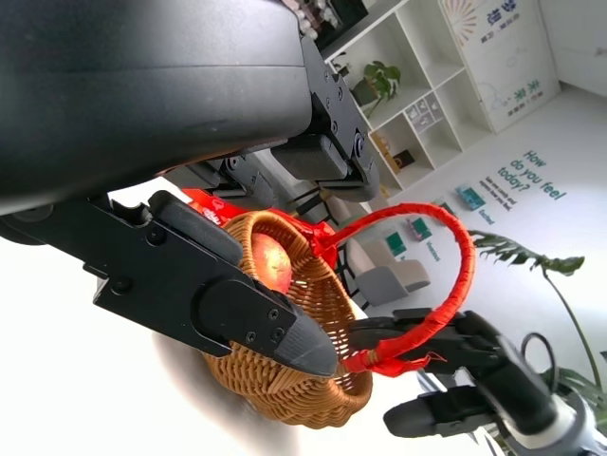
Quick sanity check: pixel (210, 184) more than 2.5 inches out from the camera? Yes.
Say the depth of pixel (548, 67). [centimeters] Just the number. 352.3
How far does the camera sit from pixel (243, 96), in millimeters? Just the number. 73
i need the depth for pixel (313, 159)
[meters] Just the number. 0.132
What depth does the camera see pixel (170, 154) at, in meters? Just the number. 0.067
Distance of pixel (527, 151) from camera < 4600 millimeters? Yes.
